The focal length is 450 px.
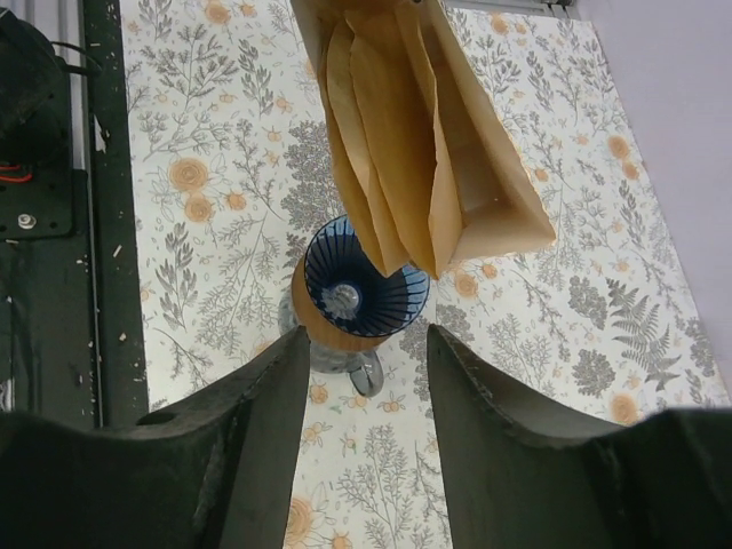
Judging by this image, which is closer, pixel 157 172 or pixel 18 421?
pixel 18 421

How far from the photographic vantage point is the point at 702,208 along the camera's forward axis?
0.60 meters

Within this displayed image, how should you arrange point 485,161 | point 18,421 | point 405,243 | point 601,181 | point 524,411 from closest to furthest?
point 18,421
point 524,411
point 405,243
point 485,161
point 601,181

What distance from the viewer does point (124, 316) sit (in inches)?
16.65

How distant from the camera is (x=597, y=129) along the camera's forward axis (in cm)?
66.8

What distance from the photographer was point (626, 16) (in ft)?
2.22

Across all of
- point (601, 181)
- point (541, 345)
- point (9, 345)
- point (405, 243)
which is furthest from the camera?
point (601, 181)

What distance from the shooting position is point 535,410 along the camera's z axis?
0.08 metres

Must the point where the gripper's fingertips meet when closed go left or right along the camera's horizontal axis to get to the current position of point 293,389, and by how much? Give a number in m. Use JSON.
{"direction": "left", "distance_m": 0.019}

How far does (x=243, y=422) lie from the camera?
0.248ft

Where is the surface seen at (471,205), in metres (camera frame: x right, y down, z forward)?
(0.042, -0.031, 0.187)

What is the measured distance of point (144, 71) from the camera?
0.49 metres

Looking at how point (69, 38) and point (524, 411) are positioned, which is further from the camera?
point (69, 38)

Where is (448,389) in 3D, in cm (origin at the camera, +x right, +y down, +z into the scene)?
(1.9, 2.7, 11.0)

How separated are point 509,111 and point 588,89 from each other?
0.17 meters

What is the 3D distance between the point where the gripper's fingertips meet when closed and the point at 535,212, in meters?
0.08

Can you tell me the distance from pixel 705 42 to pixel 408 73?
0.63 meters

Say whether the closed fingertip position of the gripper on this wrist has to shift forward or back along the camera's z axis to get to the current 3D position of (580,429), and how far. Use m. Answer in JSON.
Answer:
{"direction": "back", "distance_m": 0.085}

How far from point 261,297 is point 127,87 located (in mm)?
274

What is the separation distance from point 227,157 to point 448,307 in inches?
11.78

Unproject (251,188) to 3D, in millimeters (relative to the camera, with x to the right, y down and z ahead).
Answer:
(-130, -100, 488)

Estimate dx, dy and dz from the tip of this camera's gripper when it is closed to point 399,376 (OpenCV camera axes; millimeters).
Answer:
(33, 84, 328)

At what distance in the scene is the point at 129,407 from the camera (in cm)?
40.2

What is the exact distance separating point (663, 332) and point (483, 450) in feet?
2.11

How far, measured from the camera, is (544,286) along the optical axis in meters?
0.56

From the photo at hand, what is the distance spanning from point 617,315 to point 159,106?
0.61m

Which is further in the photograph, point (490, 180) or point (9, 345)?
point (9, 345)
